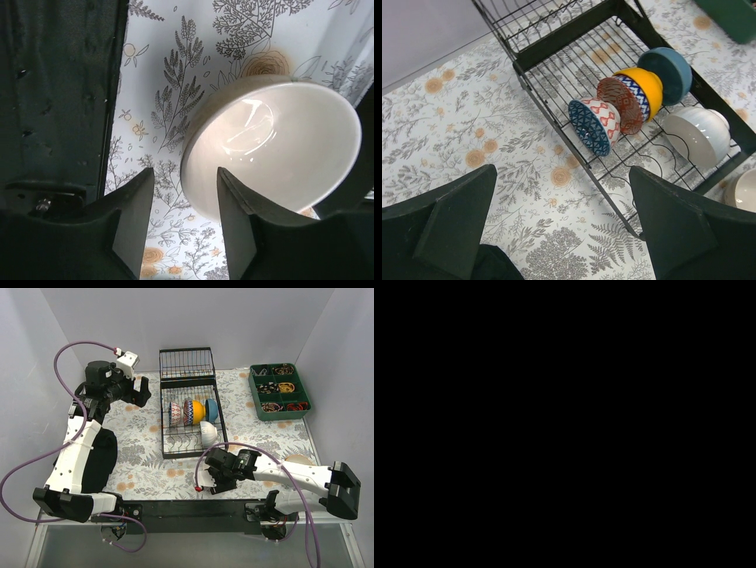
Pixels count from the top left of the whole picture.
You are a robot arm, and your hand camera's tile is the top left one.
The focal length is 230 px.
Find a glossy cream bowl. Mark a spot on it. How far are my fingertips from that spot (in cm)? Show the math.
Where the fingertips would meet: pixel (184, 172), depth ≈ 14.9 cm
Glossy cream bowl: pixel (274, 145), depth ≈ 20.7 cm
Forward = object depth - fingertip depth = 20.7 - 14.9 = 5.8 cm
Right of the fingertips ≈ 8.1 cm
Down from the fingertips ≈ -1.6 cm
Straight-line distance = √(forward² + right² + down²) = √(5.8² + 8.1² + (-1.6)²) = 10.1 cm
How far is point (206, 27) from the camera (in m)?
0.155
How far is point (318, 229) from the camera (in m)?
0.039
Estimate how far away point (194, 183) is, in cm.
15.8
